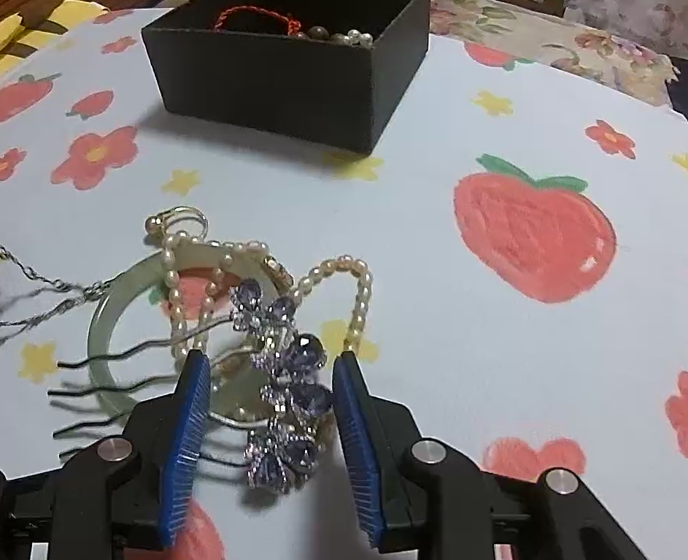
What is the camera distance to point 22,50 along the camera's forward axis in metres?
0.507

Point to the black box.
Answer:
(289,69)

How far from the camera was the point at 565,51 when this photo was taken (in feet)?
3.047

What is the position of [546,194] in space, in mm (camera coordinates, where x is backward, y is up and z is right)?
(-197, 39, 98)

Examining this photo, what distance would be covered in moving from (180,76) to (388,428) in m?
0.208

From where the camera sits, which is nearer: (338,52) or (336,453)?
(336,453)

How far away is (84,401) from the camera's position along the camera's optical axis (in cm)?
13.5

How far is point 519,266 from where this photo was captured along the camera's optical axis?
17.2 centimetres

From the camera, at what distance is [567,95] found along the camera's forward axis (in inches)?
10.01

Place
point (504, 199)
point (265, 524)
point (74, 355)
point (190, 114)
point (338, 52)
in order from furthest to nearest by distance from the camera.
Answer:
1. point (190, 114)
2. point (504, 199)
3. point (338, 52)
4. point (74, 355)
5. point (265, 524)

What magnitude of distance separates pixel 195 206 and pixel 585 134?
220mm

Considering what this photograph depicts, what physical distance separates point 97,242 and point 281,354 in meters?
0.113

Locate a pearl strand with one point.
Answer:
[174,278]

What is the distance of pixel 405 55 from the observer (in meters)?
0.218

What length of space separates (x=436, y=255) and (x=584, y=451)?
0.094m

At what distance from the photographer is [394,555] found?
11.1 centimetres

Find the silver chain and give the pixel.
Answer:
[40, 285]

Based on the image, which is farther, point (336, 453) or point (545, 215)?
point (545, 215)

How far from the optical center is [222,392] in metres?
0.137

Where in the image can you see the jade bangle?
[105, 338]

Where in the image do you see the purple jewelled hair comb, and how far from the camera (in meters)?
(285, 405), 0.120 meters

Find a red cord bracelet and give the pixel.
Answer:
[252,16]

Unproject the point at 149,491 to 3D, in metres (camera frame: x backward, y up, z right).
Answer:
(-0.068, -0.038, -0.033)
